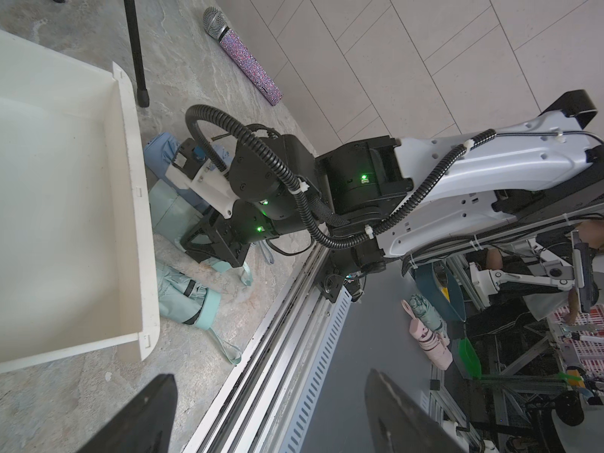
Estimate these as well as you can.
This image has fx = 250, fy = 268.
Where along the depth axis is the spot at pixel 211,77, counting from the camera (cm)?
~54.9 centimeters.
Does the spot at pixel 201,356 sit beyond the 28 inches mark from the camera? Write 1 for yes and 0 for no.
0
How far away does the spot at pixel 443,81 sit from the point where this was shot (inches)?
~25.4 inches.
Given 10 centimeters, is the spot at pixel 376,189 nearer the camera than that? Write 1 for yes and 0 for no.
0
